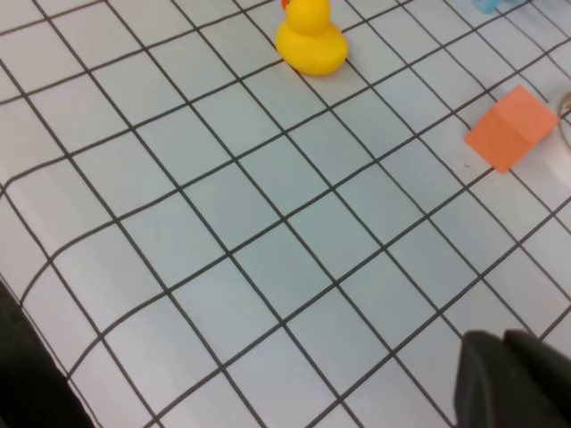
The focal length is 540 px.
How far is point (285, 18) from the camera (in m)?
0.39
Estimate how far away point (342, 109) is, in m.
0.36
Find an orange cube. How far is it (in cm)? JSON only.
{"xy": [520, 126], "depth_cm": 34.7}
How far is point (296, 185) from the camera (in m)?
0.33
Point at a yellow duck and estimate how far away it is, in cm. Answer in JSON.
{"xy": [310, 37], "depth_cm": 35.5}
